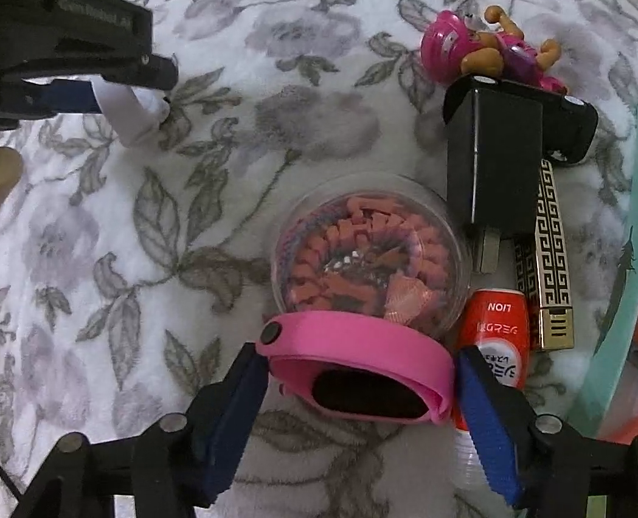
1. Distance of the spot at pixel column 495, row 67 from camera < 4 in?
No
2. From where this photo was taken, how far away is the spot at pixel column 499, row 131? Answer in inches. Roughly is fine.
4 in
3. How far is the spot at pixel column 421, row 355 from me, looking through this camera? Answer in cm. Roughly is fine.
10 cm
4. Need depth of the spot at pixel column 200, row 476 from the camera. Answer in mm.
66 mm
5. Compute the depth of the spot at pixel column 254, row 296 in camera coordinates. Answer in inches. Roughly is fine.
6 in
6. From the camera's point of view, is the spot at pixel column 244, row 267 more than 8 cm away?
Yes
